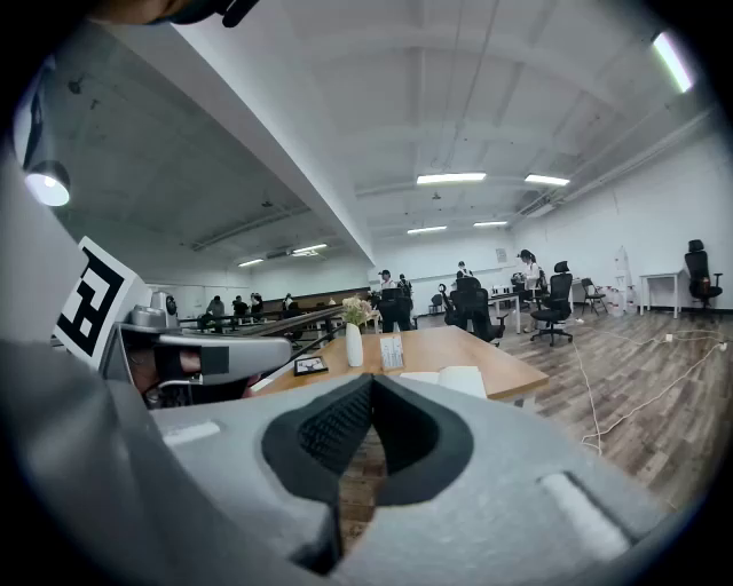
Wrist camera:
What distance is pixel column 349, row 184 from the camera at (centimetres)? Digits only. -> 328
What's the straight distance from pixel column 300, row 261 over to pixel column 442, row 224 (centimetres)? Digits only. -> 510
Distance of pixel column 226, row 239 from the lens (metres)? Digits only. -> 4.52
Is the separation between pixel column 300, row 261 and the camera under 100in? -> no
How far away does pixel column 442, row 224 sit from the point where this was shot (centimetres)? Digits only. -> 526
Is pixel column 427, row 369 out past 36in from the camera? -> no
